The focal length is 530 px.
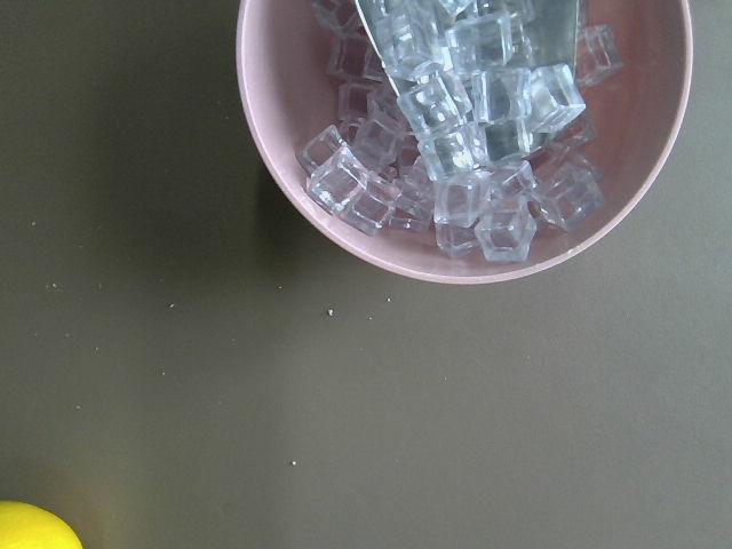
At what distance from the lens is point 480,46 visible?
0.237 meters

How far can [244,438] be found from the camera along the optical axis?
0.342 metres

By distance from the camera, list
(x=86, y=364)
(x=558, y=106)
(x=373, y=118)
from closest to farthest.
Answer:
(x=558, y=106) < (x=373, y=118) < (x=86, y=364)

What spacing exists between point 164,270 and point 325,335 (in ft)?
0.359

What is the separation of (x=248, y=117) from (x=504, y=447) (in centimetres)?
25.9

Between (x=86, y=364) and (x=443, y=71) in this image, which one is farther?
(x=86, y=364)

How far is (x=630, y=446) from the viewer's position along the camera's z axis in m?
0.349

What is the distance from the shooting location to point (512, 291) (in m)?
0.340

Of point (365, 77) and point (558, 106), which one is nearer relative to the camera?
point (558, 106)

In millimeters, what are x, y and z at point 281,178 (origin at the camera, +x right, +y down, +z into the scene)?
(-38, -42, 235)

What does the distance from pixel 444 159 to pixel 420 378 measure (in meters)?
0.152

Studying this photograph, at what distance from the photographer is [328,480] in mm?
345

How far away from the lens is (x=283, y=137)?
0.856ft

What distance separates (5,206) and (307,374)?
21.5 centimetres

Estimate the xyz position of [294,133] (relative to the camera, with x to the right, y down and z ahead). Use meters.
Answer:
(-0.038, -0.074, 0.279)

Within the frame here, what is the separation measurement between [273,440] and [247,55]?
0.233 m

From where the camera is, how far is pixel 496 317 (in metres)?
0.341

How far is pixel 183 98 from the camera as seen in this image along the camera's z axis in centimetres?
32.7

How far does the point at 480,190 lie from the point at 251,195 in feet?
0.487

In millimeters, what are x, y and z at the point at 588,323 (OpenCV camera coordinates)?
(143, 33, 343)

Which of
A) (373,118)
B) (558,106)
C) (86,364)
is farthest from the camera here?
(86,364)

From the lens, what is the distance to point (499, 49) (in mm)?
235
